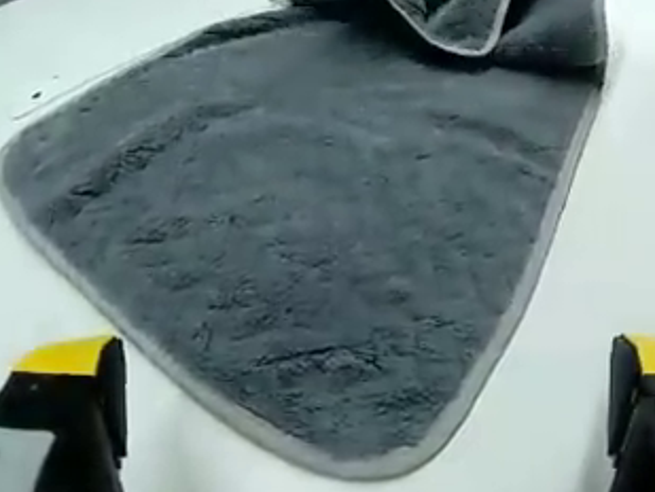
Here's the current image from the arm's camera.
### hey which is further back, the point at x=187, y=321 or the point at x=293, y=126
point at x=293, y=126

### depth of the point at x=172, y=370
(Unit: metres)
0.156

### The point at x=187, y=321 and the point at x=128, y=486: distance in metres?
0.070

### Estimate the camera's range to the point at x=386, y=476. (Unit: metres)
0.130

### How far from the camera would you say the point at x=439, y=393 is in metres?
0.146

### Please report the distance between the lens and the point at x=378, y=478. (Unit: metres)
0.130

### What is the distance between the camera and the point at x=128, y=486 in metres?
0.126

